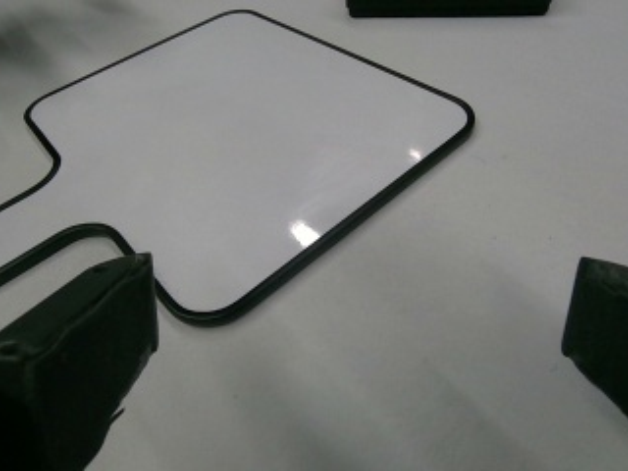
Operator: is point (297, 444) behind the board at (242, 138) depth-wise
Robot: no
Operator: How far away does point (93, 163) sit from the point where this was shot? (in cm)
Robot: 20.9 centimeters
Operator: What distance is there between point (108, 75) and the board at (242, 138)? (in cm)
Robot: 12.0 centimeters
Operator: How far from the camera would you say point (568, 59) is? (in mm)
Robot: 225 millimeters
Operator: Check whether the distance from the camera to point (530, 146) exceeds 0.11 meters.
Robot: yes
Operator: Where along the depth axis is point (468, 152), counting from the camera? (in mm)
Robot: 189 millimeters
